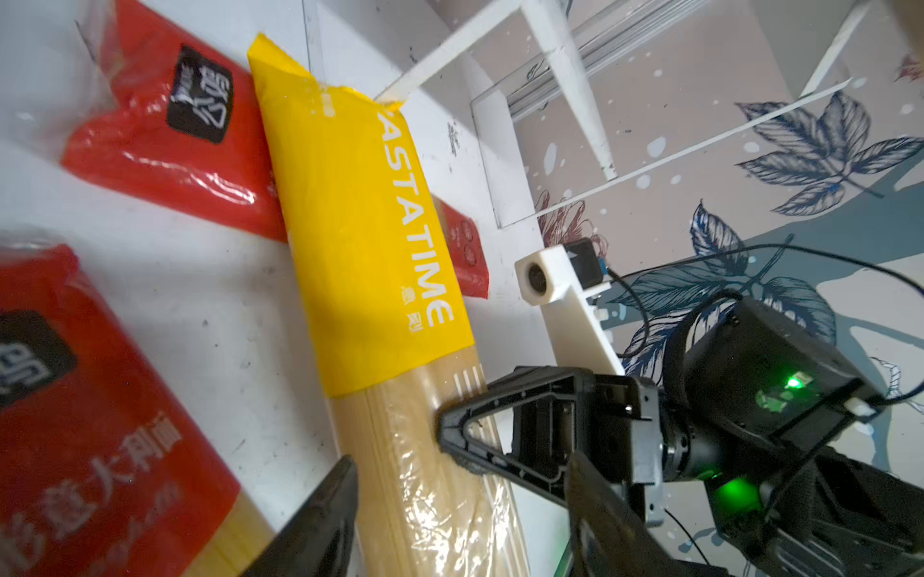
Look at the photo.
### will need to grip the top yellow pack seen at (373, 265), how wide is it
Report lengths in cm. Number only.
7.5

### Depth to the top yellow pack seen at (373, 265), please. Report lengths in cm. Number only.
15.8

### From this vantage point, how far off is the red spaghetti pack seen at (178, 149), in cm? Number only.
13.4

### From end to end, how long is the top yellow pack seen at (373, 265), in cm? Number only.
14.0

